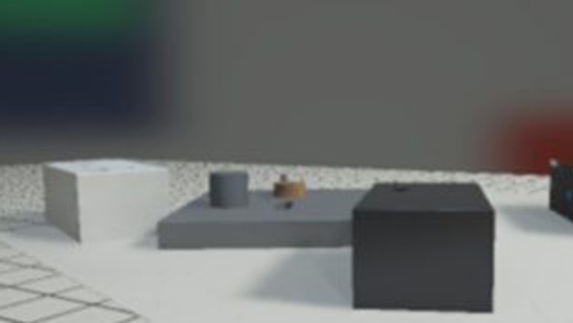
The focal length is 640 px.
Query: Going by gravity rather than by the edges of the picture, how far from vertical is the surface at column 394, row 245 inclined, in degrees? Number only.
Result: 0
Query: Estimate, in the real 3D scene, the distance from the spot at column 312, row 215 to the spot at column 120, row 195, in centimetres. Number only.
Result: 11
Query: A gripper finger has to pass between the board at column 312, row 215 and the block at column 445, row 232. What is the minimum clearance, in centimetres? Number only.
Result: 2
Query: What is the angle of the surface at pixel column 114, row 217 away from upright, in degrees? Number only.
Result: 0
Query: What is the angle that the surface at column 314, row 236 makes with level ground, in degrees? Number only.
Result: 90
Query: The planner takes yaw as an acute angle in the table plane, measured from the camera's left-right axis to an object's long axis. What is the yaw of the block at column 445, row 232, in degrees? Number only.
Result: 77
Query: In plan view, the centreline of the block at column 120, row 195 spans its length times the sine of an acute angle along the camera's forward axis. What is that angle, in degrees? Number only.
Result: 60
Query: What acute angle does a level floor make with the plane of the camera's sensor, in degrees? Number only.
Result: 86
